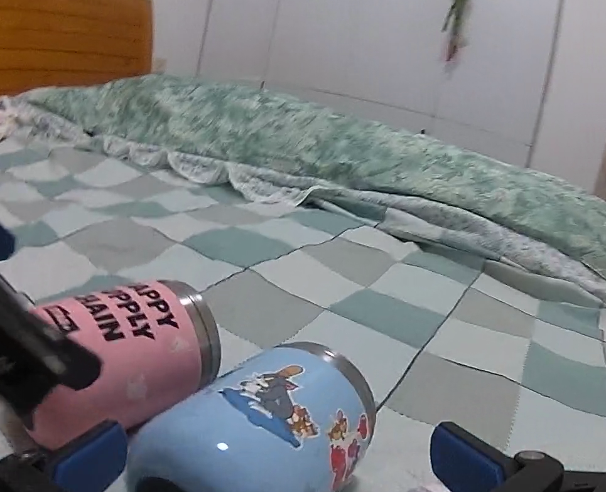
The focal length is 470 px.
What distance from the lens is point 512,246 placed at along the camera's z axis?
2.196 ft

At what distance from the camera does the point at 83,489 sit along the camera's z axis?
9.3cm

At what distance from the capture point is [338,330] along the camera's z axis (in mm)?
416

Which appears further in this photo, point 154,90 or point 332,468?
point 154,90

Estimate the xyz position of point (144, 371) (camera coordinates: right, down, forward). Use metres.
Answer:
(-0.081, 0.063, 0.223)

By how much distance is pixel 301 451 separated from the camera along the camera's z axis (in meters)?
0.166

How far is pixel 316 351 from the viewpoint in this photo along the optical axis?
231mm

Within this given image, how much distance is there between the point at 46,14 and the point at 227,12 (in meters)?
1.046

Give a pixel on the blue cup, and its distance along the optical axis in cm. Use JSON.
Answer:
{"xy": [248, 458], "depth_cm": 15.3}

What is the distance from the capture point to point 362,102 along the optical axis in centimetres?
200.4

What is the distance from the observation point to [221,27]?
2.263 meters

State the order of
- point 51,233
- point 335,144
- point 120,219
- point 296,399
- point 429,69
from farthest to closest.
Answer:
point 429,69, point 335,144, point 120,219, point 51,233, point 296,399

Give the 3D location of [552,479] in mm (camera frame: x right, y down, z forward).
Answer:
(49, 43, 72)

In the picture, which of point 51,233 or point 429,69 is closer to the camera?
point 51,233

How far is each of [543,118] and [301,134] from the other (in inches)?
48.12

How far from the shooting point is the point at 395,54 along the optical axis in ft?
6.204

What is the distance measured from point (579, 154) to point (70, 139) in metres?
1.767

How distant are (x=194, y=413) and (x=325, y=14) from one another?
2.167 metres
